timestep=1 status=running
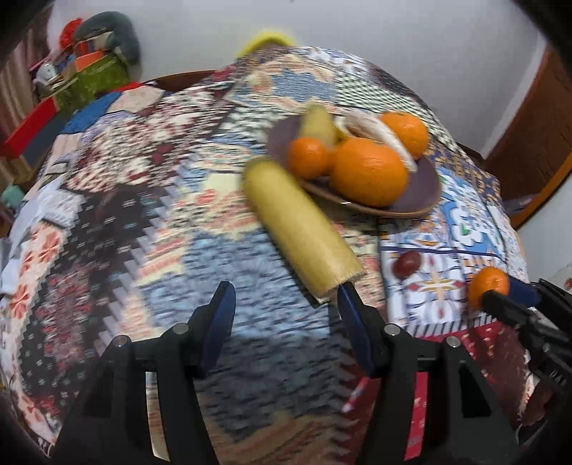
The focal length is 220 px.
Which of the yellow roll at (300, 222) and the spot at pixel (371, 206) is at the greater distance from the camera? The spot at pixel (371, 206).
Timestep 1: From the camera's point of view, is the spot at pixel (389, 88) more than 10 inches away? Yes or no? Yes.
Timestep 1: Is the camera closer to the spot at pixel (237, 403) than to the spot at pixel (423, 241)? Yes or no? Yes.
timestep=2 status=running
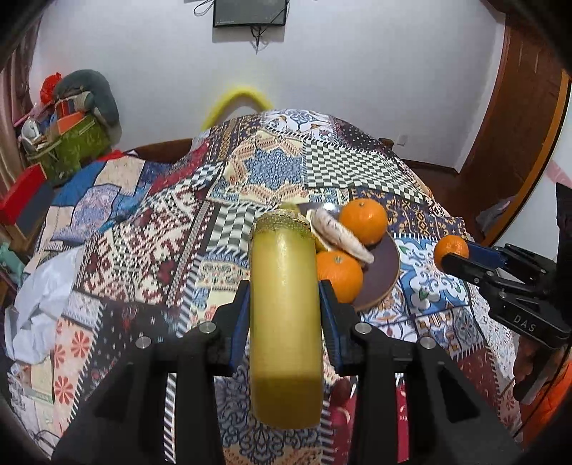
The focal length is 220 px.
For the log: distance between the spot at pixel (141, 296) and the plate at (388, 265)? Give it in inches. 11.7 inches.
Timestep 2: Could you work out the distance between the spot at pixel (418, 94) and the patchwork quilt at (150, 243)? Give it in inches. 72.7 inches.
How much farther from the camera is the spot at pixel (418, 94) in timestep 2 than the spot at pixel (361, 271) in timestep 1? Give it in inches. 42.7 inches.
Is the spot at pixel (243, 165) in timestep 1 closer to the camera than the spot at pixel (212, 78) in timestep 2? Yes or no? Yes.
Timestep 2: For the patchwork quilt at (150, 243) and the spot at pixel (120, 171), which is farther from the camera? The spot at pixel (120, 171).
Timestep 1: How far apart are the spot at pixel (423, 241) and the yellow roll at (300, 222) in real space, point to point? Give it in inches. 4.6 inches.
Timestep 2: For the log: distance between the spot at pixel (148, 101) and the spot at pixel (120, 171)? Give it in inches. 29.6 inches.
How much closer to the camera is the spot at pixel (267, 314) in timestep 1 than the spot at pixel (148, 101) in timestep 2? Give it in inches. 35.5 inches.
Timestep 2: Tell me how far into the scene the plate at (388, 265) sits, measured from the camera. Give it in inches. 10.1 inches.
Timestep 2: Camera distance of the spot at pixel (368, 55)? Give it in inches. 39.5 inches.
